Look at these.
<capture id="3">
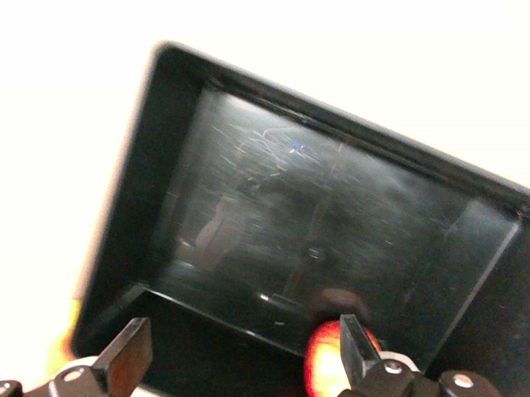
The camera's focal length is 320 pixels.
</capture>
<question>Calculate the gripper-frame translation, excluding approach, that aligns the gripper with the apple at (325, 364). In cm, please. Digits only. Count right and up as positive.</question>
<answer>6, -8</answer>
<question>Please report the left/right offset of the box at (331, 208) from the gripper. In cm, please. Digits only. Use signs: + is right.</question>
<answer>7</answer>
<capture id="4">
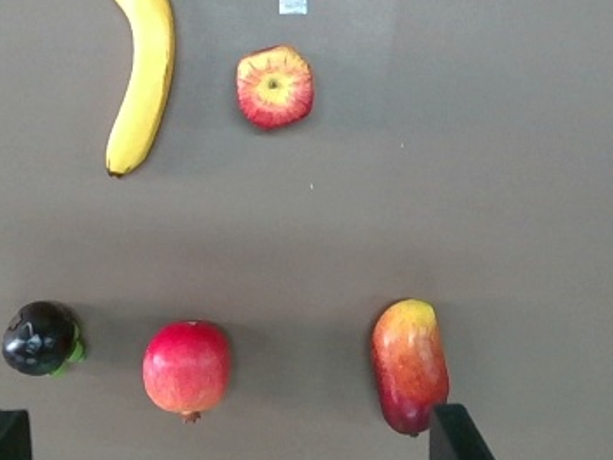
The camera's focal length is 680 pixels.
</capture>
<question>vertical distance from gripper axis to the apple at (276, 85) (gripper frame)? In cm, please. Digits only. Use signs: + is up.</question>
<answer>9</answer>
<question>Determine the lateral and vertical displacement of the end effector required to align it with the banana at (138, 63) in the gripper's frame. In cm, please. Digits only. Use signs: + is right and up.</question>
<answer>-11, 11</answer>
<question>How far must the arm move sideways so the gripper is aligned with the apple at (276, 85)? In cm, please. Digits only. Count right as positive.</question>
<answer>1</answer>
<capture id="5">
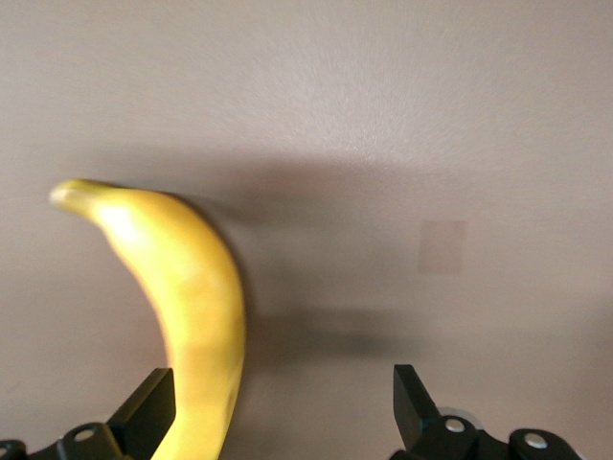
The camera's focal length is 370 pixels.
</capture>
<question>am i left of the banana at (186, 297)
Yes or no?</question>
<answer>no</answer>
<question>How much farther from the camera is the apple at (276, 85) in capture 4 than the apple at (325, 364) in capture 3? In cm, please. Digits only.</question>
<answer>29</answer>
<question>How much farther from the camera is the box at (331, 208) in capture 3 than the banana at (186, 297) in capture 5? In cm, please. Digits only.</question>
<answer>13</answer>
